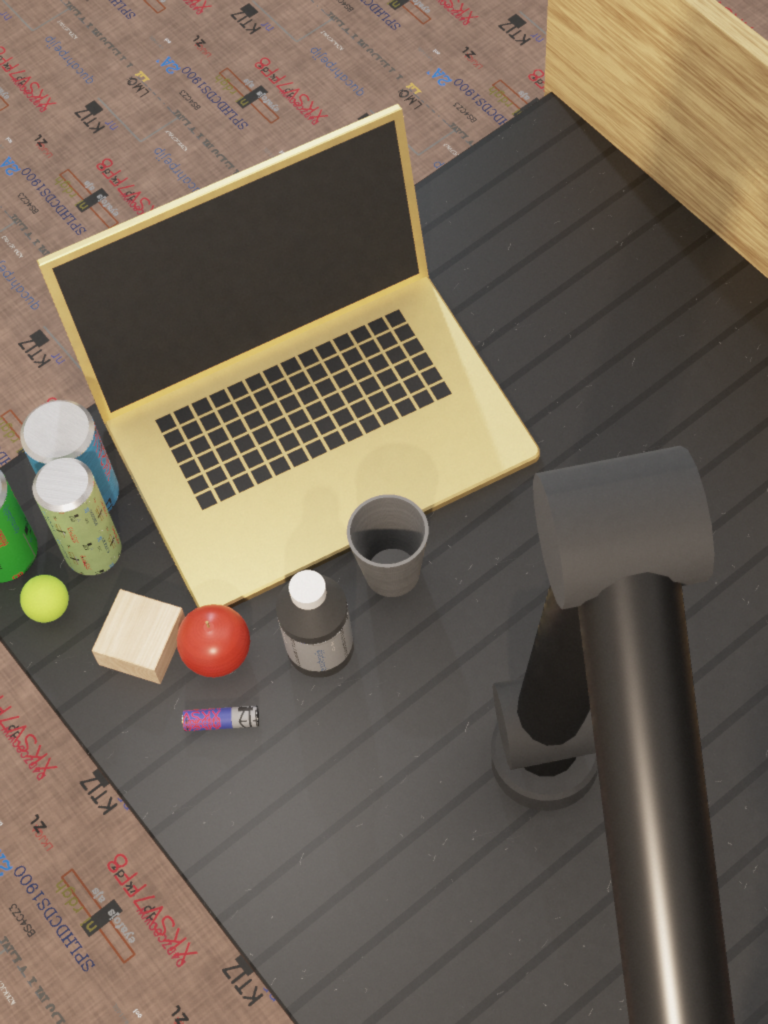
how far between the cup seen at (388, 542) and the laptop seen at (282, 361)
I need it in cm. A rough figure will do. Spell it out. twenty-three centimetres
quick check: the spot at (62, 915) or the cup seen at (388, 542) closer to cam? the cup seen at (388, 542)
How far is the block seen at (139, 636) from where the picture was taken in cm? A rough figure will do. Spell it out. one hundred fifty-one centimetres
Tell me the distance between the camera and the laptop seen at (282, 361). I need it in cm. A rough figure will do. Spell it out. one hundred sixty-seven centimetres
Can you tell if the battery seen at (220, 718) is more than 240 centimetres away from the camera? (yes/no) no
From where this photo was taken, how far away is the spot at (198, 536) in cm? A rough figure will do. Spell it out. one hundred fifty-eight centimetres
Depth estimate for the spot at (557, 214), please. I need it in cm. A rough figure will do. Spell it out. one hundred seventy-four centimetres
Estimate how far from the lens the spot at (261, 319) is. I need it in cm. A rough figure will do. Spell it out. one hundred sixty-four centimetres
